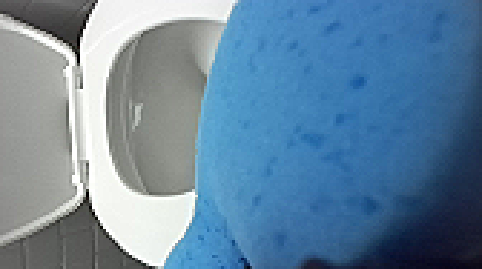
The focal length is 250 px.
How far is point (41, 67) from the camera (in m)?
0.431
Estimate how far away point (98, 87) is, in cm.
41.1
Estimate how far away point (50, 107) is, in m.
0.435
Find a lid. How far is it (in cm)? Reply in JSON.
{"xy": [41, 193], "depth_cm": 42.4}
